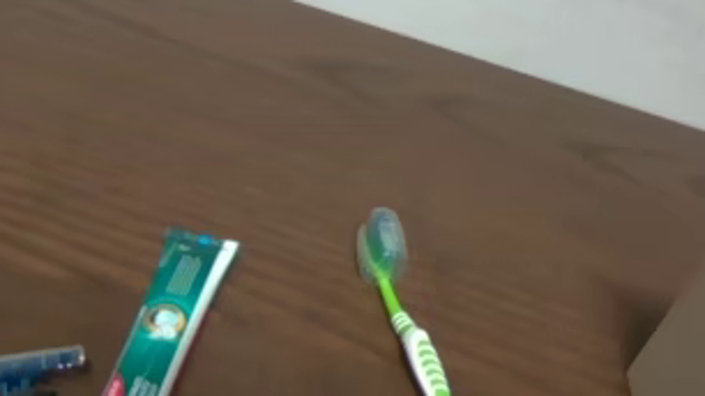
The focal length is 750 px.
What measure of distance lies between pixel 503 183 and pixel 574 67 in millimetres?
197

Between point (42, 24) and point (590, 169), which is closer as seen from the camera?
point (42, 24)

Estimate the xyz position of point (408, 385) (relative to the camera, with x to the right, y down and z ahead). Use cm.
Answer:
(2.4, 7.9, 32.0)

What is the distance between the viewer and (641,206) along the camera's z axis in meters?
0.493

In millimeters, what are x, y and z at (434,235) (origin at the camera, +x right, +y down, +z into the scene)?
(45, 20, 410)

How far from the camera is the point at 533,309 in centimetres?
38.1

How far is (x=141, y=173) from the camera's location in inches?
15.26

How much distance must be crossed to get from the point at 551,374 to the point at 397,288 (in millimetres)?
83

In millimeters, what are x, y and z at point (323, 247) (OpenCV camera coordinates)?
(-14, 24, 377)

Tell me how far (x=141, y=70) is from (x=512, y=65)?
1.006 ft

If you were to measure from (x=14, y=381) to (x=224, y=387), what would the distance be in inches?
2.90

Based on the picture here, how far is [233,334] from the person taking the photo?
1.046ft

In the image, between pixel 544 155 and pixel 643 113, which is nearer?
pixel 544 155

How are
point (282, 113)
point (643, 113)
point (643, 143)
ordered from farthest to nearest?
point (643, 113) > point (643, 143) > point (282, 113)

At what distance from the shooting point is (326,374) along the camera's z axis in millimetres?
315

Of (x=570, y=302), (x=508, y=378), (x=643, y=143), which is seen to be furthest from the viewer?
(x=643, y=143)

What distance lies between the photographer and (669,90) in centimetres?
61.3

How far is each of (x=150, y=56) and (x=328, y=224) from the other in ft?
0.585

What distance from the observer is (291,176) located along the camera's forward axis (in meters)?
0.418

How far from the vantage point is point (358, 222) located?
40.1 cm

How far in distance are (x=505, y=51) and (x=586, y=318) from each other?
0.963ft

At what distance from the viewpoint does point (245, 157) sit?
1.383ft

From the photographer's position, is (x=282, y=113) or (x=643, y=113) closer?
(x=282, y=113)
